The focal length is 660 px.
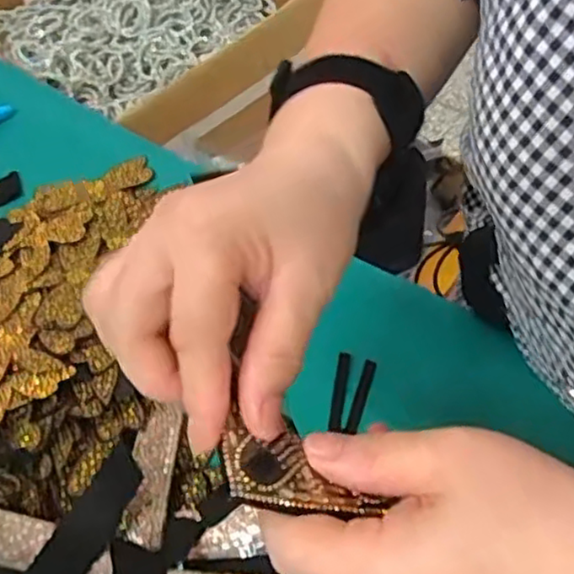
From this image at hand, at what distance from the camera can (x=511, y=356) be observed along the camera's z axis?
480 millimetres

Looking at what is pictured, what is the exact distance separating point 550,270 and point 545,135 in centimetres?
4.9

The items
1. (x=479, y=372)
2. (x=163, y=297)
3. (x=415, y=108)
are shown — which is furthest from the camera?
(x=479, y=372)

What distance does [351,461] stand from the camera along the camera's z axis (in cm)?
23.6

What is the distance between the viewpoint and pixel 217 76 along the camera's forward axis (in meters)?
0.785

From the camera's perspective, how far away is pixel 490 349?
482mm

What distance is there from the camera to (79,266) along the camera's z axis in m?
0.537

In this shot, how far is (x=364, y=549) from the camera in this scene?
206mm

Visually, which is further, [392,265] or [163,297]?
[392,265]

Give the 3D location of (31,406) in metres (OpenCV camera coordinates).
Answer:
(-0.170, 0.078, 0.466)

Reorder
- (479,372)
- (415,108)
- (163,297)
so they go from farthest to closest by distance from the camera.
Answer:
(479,372) > (415,108) > (163,297)

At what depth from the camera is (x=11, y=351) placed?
495mm

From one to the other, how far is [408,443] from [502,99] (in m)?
0.123

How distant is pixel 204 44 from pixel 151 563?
0.715m

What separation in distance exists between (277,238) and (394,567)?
110 mm

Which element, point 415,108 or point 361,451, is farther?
point 415,108

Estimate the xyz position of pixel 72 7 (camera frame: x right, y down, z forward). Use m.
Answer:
(-0.310, -0.408, 0.953)

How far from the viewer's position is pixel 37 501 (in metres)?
0.451

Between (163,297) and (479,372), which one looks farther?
(479,372)

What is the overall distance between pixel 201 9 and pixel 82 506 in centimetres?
75.0

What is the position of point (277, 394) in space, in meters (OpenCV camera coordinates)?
(-0.003, 0.037, 0.238)

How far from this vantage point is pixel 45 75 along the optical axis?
2.838 ft

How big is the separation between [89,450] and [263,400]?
0.280 m
